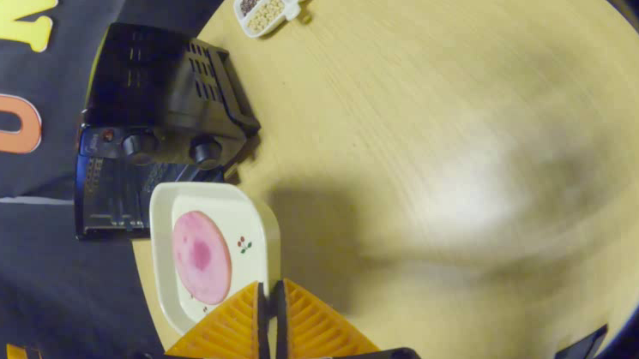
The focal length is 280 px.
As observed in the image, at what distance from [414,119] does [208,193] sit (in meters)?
0.164

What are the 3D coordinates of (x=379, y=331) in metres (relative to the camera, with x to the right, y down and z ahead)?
(0.059, 0.146, 0.200)

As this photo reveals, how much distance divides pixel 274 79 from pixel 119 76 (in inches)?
6.76

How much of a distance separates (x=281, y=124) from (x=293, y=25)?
0.456ft

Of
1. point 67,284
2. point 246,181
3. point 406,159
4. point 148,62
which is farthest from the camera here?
point 67,284

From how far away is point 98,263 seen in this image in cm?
67.2

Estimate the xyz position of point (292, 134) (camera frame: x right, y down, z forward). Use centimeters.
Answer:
(-2.6, -5.1, 27.5)

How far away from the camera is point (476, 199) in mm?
164

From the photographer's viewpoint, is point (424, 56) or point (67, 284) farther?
point (67, 284)

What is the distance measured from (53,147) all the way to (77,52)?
452 millimetres

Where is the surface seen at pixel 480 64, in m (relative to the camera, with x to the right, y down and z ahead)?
(0.123, -0.091, 0.157)

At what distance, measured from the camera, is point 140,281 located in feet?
2.551

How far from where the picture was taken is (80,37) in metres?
0.361

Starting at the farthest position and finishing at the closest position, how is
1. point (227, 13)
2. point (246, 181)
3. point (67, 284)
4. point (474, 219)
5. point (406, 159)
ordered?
1. point (67, 284)
2. point (227, 13)
3. point (246, 181)
4. point (406, 159)
5. point (474, 219)

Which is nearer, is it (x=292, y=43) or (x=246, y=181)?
(x=292, y=43)

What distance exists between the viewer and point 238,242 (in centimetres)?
17.5

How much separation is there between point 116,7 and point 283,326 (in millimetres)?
695

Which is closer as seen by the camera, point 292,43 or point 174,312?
point 174,312

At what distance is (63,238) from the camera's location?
590 mm

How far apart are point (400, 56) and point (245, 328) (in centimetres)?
23.2

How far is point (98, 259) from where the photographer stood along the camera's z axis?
66.6 cm

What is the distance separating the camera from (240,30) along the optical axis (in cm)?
34.3

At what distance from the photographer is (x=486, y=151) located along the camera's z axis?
16.0 centimetres
